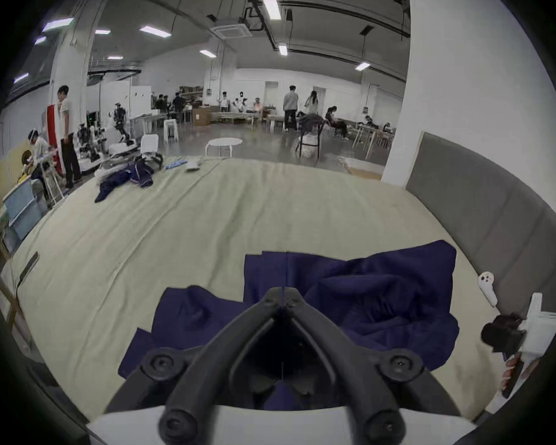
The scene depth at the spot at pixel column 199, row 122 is two hundred forty-one inches.
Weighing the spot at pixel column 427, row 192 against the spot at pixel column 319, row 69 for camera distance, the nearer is the spot at pixel column 427, row 192.
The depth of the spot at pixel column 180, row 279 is twelve inches.
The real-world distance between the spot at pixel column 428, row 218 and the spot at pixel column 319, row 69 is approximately three hundred forty-two inches.
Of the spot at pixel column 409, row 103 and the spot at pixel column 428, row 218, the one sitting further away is the spot at pixel column 409, row 103.
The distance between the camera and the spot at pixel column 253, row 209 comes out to twenty-one inches.
